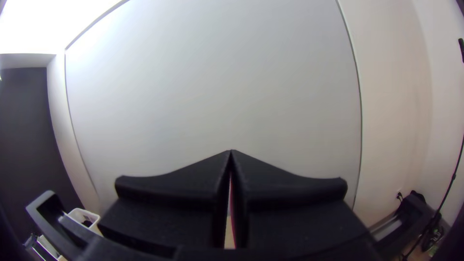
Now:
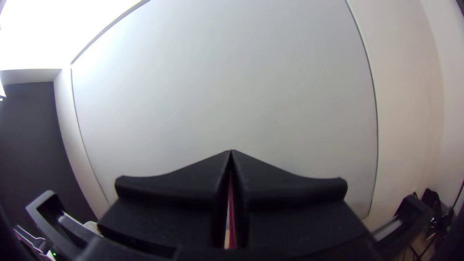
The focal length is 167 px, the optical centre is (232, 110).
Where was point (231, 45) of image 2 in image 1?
[221, 40]
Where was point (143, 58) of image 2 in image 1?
[136, 49]
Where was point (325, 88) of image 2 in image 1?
[310, 85]
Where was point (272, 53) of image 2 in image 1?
[260, 49]
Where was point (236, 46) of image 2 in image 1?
[226, 41]
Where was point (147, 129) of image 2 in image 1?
[136, 118]
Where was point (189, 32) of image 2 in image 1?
[182, 26]
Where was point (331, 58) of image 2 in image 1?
[317, 57]
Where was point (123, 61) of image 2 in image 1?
[117, 51]
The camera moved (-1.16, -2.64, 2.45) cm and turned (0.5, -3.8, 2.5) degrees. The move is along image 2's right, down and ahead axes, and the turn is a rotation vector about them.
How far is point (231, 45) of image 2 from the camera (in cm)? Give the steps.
Match in image 1: (221, 40)
Lens distortion: too large to triangulate
Depth ≈ 63.7 cm
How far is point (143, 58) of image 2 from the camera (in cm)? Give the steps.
Match in image 1: (136, 49)
Lens distortion: too large to triangulate
Depth ≈ 70.3 cm
